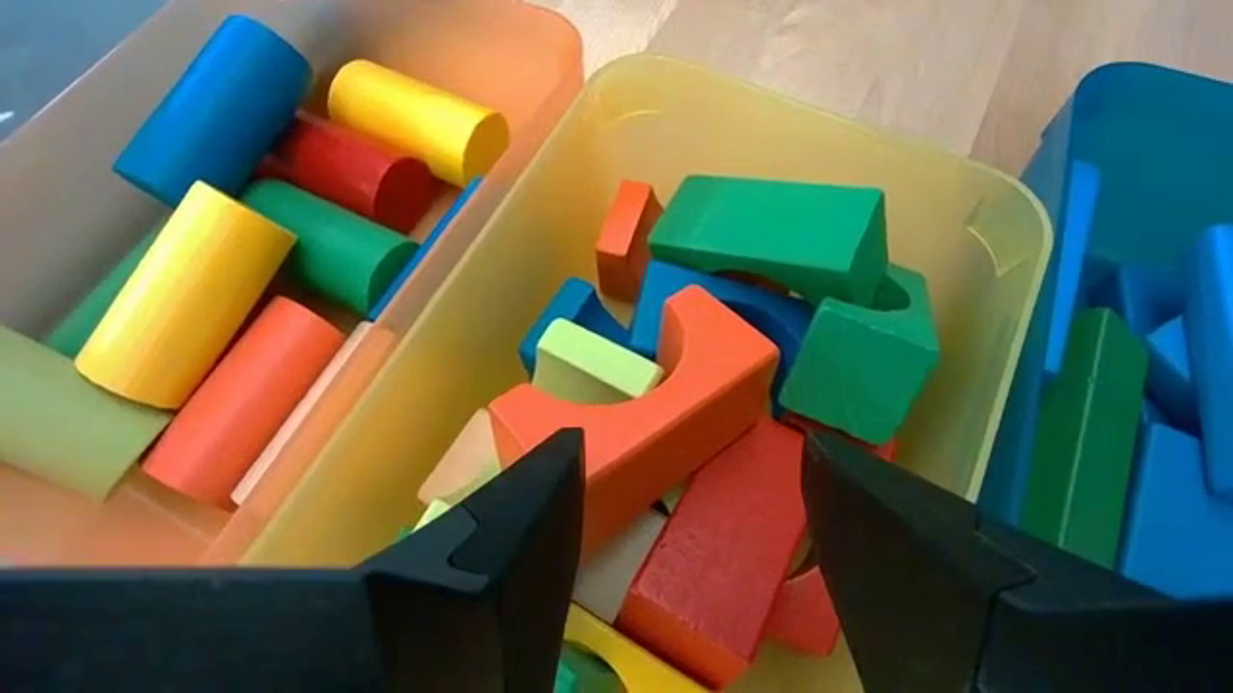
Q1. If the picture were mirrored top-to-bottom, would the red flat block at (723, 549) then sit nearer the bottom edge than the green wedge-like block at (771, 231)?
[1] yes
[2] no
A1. 2

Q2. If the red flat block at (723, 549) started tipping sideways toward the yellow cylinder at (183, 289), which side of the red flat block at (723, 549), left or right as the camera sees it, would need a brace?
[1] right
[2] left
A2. 2

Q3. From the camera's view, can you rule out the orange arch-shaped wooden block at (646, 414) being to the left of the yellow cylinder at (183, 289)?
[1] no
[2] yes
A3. 2

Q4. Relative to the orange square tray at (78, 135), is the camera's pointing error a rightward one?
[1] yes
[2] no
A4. 1

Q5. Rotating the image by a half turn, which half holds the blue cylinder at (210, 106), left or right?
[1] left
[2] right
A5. 2

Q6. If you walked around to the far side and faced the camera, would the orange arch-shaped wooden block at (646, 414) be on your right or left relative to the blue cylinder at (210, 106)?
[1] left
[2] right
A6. 1

